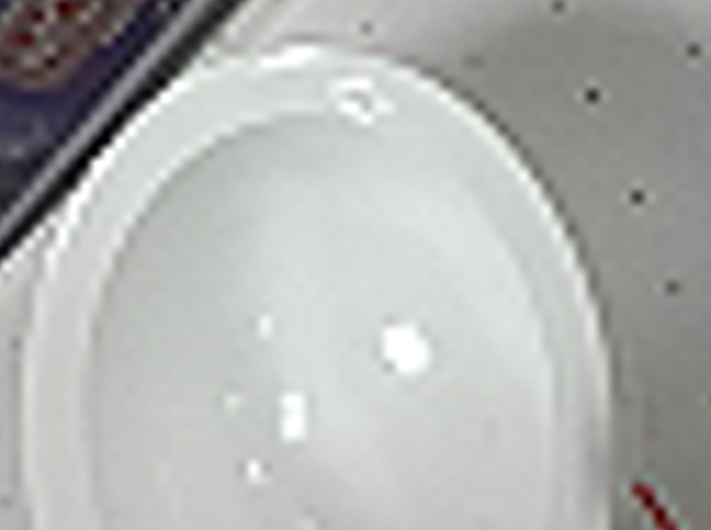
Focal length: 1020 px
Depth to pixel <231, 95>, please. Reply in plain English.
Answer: 21.1 centimetres.
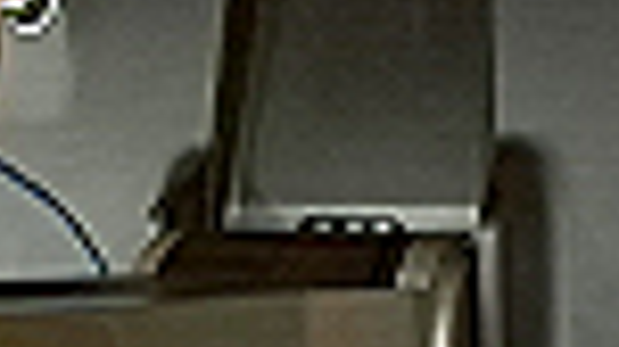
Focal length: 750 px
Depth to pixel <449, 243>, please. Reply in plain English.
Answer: 35.2 centimetres.
